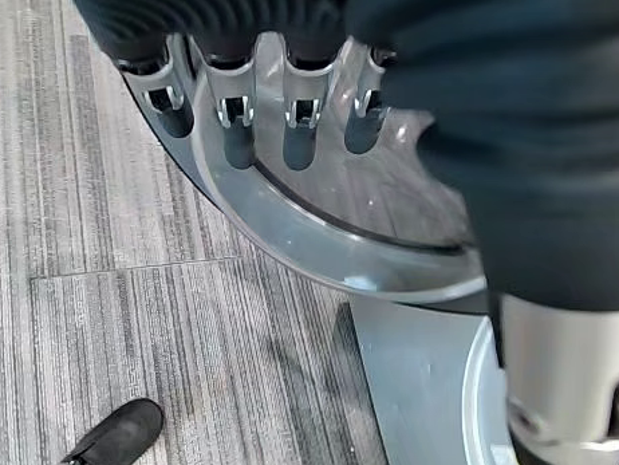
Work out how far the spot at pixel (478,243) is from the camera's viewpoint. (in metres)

0.073 meters

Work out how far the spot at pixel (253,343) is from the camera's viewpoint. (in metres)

0.647 meters

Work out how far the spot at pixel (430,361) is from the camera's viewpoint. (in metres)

0.524 meters

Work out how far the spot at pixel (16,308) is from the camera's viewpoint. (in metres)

0.548 meters

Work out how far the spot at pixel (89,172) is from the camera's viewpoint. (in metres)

0.654 meters

